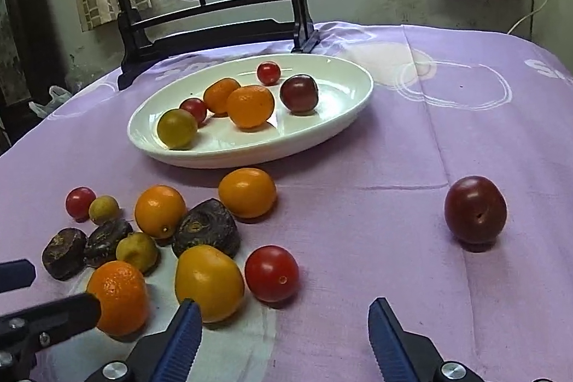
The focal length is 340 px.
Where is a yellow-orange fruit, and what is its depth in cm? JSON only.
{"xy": [208, 282], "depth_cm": 16.1}
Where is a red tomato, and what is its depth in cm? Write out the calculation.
Pixel: (272, 272)
Edges: (258, 247), (286, 302)
Apparent size = √((286 - 258)² + (302 - 247)²) = 62 px
Physical size ≈ 3.2 cm
Distance = focal length × physical size / apparent size = 340 × 3.2 / 62 = 17.5 cm
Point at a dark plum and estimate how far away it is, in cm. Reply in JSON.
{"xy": [475, 209], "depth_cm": 17.0}
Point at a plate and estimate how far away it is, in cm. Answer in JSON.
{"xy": [229, 159], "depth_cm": 24.4}
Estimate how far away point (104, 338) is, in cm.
17.4
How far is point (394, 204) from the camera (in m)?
0.22
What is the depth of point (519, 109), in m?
0.29
